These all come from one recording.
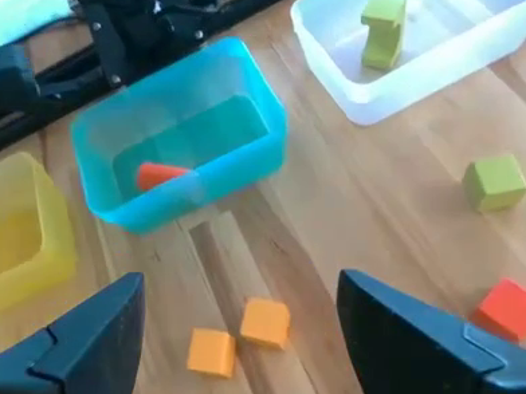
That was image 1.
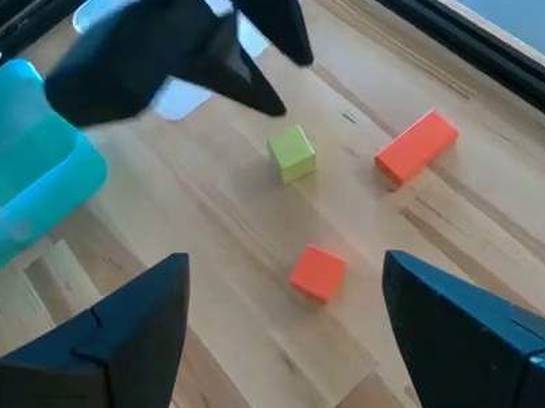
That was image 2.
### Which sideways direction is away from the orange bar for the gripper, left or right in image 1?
Right.

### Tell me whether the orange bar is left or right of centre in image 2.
Right.

